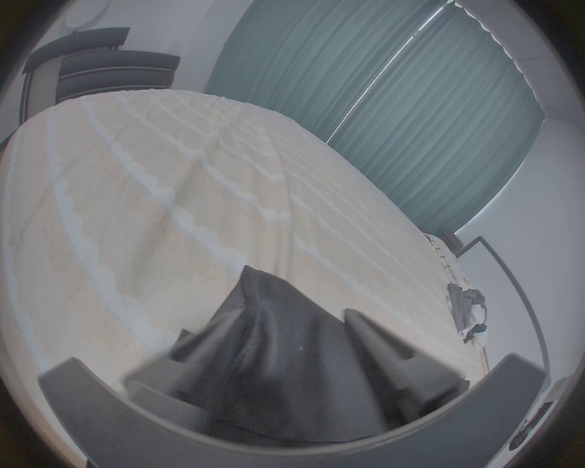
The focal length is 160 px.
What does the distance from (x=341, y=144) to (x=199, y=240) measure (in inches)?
60.42

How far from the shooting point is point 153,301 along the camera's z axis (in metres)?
0.072

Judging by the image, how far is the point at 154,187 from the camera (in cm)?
11.3

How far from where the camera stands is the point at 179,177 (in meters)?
0.135

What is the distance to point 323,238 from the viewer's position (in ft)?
0.698

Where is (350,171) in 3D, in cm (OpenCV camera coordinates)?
(30.6, -32.5, 75.2)

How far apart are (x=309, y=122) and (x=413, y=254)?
1.406m

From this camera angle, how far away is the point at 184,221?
117mm

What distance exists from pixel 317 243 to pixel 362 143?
1446mm

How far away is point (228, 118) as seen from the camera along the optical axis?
32.8 centimetres

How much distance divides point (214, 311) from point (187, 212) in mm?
87

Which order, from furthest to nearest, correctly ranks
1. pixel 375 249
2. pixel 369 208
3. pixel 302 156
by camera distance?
pixel 369 208 > pixel 302 156 > pixel 375 249

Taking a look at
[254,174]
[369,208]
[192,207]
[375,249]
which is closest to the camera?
[192,207]

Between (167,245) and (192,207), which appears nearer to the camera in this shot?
(167,245)

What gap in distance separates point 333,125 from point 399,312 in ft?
4.983

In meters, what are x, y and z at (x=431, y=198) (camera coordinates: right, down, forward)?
(1.370, -0.355, 1.204)

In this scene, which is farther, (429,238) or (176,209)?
(429,238)

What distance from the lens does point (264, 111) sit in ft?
2.225

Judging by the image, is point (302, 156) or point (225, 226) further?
point (302, 156)

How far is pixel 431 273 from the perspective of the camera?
495 mm

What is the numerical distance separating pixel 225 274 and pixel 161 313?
0.052 meters

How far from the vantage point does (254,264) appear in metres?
0.131

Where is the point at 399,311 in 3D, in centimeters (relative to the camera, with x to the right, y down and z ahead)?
(17.3, 12.2, 20.6)
